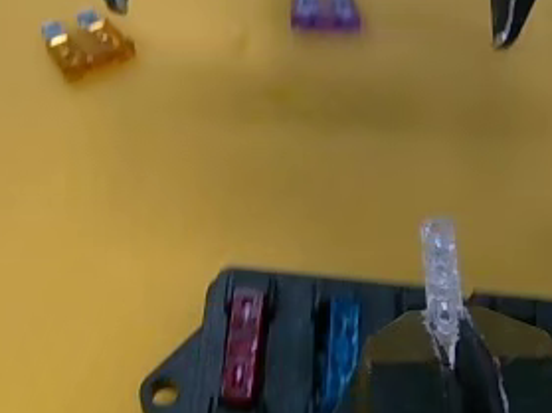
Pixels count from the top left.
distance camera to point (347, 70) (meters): 0.203
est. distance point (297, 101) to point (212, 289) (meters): 0.071
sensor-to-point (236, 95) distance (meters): 0.195
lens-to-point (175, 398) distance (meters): 0.145
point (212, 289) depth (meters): 0.140
